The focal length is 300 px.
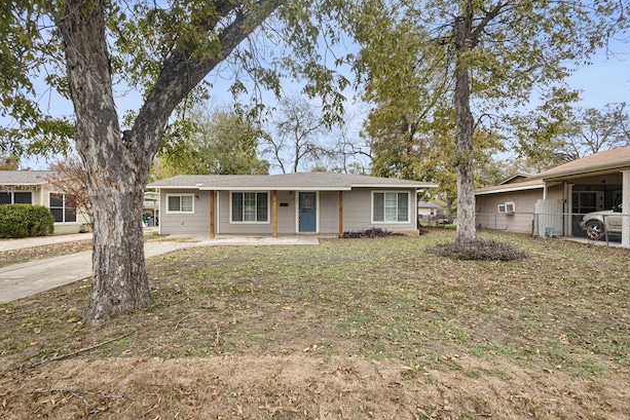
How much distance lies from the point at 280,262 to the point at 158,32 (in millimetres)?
4703

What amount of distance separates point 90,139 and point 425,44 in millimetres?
7904

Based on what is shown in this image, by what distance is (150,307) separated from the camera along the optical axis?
363 centimetres

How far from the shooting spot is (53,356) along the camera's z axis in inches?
101

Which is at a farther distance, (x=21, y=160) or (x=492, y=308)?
(x=21, y=160)

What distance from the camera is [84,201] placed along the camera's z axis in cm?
1401

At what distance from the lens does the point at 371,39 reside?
4278 millimetres

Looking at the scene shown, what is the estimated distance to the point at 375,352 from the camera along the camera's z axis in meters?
2.67

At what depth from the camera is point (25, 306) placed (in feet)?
12.7

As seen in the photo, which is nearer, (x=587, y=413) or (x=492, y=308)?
(x=587, y=413)

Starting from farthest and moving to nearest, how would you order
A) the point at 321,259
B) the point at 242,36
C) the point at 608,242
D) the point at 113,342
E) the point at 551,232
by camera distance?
1. the point at 551,232
2. the point at 608,242
3. the point at 321,259
4. the point at 242,36
5. the point at 113,342

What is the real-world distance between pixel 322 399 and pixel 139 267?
2693 millimetres

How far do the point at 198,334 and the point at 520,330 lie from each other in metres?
3.35

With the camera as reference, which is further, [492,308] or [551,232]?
[551,232]

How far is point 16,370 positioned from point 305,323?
2456 millimetres

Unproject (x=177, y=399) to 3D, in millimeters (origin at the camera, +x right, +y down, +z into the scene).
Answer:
(-926, 1277, 2004)

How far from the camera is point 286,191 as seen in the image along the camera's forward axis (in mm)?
13377

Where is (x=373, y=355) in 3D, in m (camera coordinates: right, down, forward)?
(0.51, 1.27, 2.61)

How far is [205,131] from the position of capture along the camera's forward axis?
2355 cm

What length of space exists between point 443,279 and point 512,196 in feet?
44.2

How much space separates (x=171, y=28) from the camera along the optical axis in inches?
139

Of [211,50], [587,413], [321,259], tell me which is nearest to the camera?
[587,413]

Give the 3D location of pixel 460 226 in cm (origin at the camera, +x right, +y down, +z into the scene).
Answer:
(397, 45, 829)
